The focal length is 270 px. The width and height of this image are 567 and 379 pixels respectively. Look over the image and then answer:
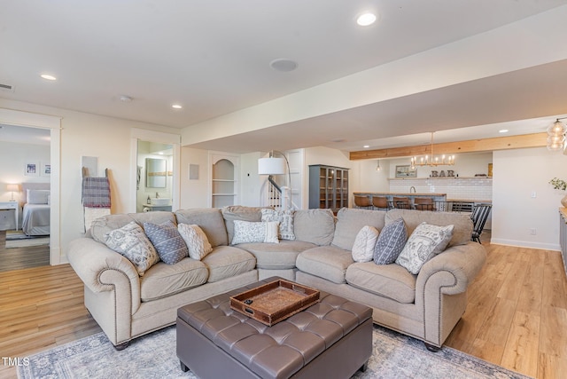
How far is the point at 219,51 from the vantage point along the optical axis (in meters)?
2.35

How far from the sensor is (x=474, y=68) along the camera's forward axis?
2049 millimetres

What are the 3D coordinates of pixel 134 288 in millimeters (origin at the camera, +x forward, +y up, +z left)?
(2039, -758, 1141)

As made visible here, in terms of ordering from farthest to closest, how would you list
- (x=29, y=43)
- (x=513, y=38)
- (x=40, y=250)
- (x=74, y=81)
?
(x=40, y=250) > (x=74, y=81) > (x=29, y=43) > (x=513, y=38)

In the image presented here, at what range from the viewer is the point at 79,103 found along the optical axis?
387cm

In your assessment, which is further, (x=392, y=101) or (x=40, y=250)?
(x=40, y=250)

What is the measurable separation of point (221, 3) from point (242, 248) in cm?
235

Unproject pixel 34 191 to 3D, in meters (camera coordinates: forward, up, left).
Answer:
(7.02, -0.05, 6.56)

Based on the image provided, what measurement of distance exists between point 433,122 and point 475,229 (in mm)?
3104

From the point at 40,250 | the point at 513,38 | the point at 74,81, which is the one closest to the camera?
the point at 513,38

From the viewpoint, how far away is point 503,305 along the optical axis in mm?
2766

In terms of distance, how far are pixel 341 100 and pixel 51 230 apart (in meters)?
4.73

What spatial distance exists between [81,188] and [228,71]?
337cm

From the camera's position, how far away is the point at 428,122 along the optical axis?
3.32 metres

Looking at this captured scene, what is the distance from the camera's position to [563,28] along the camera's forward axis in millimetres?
1730

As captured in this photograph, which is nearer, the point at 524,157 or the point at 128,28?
the point at 128,28

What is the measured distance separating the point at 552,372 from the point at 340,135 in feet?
10.9

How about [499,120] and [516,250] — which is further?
[516,250]

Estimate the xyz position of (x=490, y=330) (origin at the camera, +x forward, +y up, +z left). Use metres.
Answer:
(2.29, -1.21, -1.77)

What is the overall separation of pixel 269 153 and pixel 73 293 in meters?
4.42

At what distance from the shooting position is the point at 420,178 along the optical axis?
8.68m

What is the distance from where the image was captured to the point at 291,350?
1318 mm

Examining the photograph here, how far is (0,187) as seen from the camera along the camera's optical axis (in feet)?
22.8
